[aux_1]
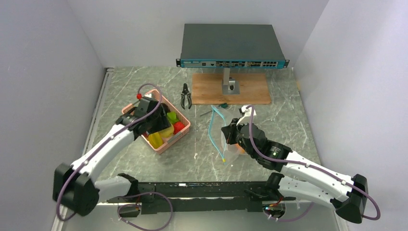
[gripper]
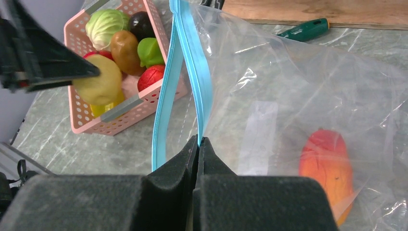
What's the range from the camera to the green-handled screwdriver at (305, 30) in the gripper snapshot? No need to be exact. 32 centimetres
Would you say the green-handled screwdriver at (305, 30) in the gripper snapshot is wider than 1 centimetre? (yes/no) yes
